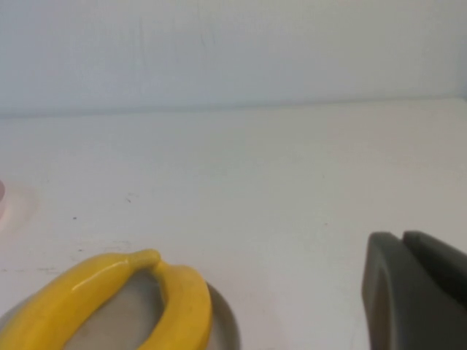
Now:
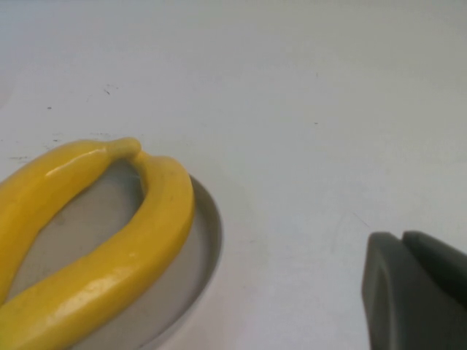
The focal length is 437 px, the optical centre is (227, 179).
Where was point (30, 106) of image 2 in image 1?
[57, 218]
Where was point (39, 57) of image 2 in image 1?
[66, 170]
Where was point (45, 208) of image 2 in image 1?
[71, 321]
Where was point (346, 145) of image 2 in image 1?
[357, 245]
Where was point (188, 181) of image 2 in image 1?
[206, 290]
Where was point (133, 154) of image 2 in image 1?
[153, 265]
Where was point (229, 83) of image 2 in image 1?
[241, 187]
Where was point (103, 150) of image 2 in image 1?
[126, 262]
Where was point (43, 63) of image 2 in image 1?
[70, 175]
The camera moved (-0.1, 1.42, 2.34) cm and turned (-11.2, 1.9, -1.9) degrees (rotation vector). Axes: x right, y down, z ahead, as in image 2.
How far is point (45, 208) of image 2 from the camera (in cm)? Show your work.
In image 1: (71, 321)
Lens distortion: small
With the camera's turn undone = (71, 321) rotated by (11.2, -1.9, 1.9) degrees = (58, 227)
Shift in y = 227 - 208 = 19 px
Pixels from centre = 227 - 179 = 48 px
Depth = (focal length * move down - pixels from centre * move ahead) / shift = (437 * 1.42 - 48 * 2.34) / 19 = (620.54 - 112.32) / 19 = 508.22 / 19 = 26.7 cm
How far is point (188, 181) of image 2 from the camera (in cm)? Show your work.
In image 1: (206, 290)
Lens distortion: small
With the camera's turn undone = (206, 290) rotated by (11.2, -1.9, 1.9) degrees = (190, 201)
Shift in y = 201 - 181 = 20 px
Pixels from centre = 201 - 179 = 22 px
Depth = (focal length * move down - pixels from centre * move ahead) / shift = (437 * 1.42 - 22 * 2.34) / 20 = (620.54 - 51.48) / 20 = 569.06 / 20 = 28.5 cm
